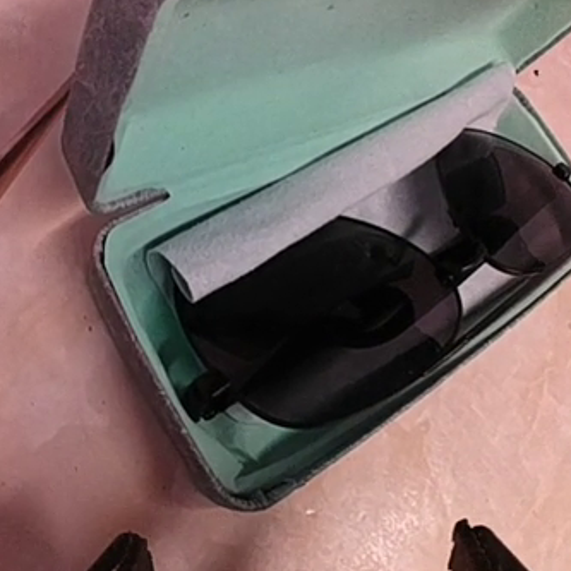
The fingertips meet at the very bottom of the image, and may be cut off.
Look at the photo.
In the eye-in-hand camera, the up/down gap between the gripper's aim and the case at column 186, row 114 is 2.5 inches up.
Depth-wise, along the approach, the case at column 186, row 114 lies in front of the fingers by 2.0 inches.
With respect to the fingers, the case at column 186, row 114 is located on the left.
